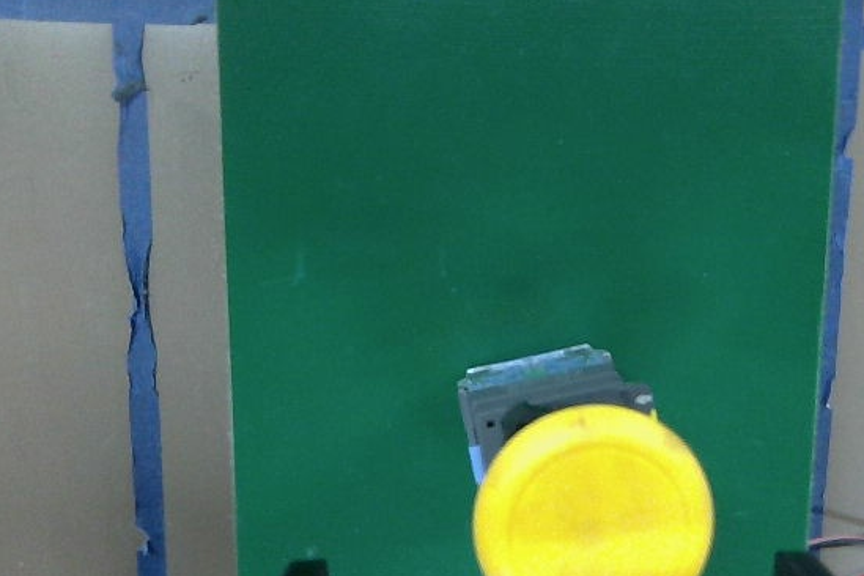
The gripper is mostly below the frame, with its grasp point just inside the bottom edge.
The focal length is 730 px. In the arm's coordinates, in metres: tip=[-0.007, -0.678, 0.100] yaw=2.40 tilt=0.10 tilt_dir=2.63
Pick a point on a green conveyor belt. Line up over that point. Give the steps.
Green conveyor belt: pixel (523, 169)
Where the gripper would land: (546, 572)
Gap right in the picture ≈ 0.000 m
Gap up in the picture ≈ 0.090 m
Picture right, in the arm's axes = (cos(yaw), sin(yaw)) = (cos(2.40), sin(2.40)) = (-0.737, 0.675)
Picture up, in the arm's axes = (-sin(yaw), cos(yaw)) = (-0.675, -0.737)
Move = gap right · picture right + gap up · picture up = 0.000 · (-0.737, 0.675) + 0.090 · (-0.675, -0.737) = (-0.061, -0.066) m
New position = tip + move = (-0.007, -0.678) + (-0.061, -0.066) = (-0.068, -0.744) m
Distance to move = √((-0.061)² + (-0.066)²) = 0.090 m
Lined up to begin with (within 0.02 m)? 0.090 ≥ 0.02, so no
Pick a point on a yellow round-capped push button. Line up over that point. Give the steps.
Yellow round-capped push button: pixel (592, 521)
Where the gripper would land: (546, 572)
Gap right in the picture ≈ 0.004 m
Gap up in the picture ≈ 0.022 m
Picture right, in the arm's axes = (cos(yaw), sin(yaw)) = (cos(2.40), sin(2.40)) = (-0.737, 0.675)
Picture up, in the arm's axes = (-sin(yaw), cos(yaw)) = (-0.675, -0.737)
Move = gap right · picture right + gap up · picture up = 0.004 · (-0.737, 0.675) + 0.022 · (-0.675, -0.737) = (-0.018, -0.014) m
New position = tip + move = (-0.007, -0.678) + (-0.018, -0.014) = (-0.025, -0.692) m
Distance to move = √((-0.018)² + (-0.014)²) = 0.023 m
Lined up to begin with (within 0.02 m)? 0.023 ≥ 0.02, so no
